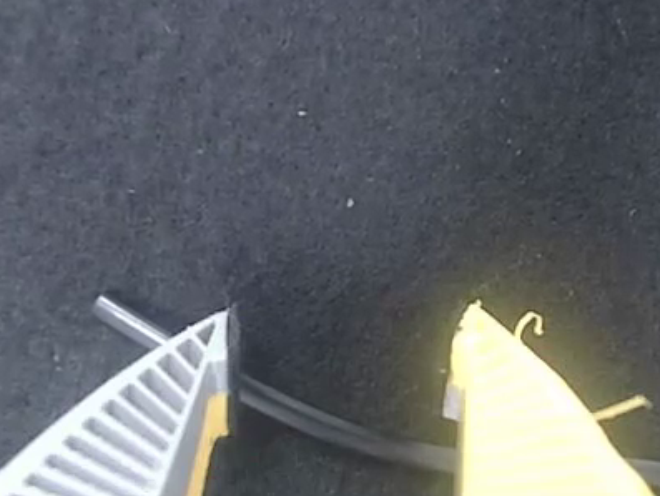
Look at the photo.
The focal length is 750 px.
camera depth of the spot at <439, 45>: 5.4 in
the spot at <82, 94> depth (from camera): 4.9 in
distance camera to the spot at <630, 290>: 5.8 in
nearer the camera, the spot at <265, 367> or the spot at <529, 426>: The spot at <529, 426>
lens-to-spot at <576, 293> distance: 5.7 in
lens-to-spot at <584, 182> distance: 5.7 in
